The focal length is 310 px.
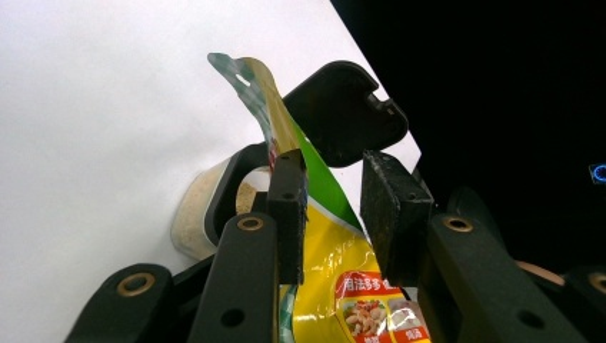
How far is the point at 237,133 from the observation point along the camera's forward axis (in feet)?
0.994

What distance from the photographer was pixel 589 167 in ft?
3.483

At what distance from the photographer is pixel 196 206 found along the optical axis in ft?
0.739

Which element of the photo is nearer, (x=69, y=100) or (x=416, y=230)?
(x=416, y=230)

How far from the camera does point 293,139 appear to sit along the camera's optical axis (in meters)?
0.121

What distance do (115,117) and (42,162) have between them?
0.182ft

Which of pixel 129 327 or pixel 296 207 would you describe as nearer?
pixel 129 327

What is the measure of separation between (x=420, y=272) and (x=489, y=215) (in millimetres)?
478

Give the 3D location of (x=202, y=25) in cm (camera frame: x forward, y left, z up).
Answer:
(30.2, 9.9, 14.4)

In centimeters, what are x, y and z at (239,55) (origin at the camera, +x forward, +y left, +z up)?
(32.4, 6.7, 12.2)

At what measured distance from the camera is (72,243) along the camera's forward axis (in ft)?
0.654

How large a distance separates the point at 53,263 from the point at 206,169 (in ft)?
0.404

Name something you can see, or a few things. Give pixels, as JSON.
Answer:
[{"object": "yellow snack bag", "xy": [336, 263]}]

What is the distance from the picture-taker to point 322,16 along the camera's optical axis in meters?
0.433

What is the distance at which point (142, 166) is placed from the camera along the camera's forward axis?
23.8cm

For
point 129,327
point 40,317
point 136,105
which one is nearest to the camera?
point 129,327

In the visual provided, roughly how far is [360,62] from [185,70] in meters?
0.286

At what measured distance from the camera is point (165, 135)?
0.255 metres
